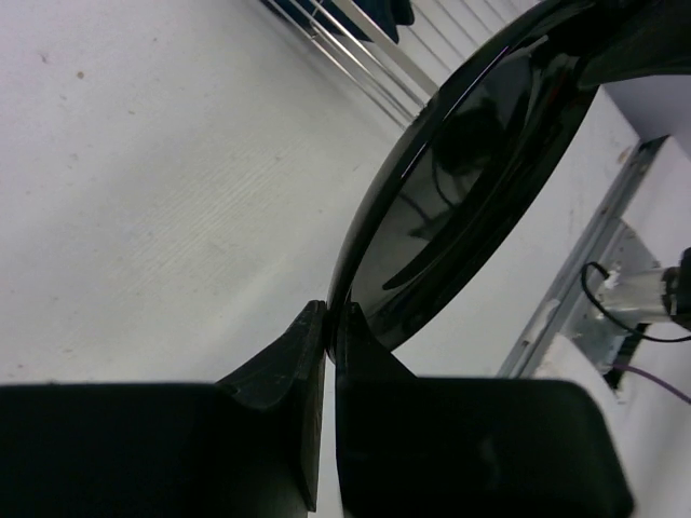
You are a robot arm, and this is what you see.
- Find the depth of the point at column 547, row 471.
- ~3.0 centimeters.
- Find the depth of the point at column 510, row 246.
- ~50.0 centimeters.
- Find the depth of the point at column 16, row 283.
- ~30.6 centimeters.
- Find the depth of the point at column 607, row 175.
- ~58.7 centimeters.
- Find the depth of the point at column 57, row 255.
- ~31.8 centimeters.
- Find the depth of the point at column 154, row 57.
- ~36.4 centimeters.
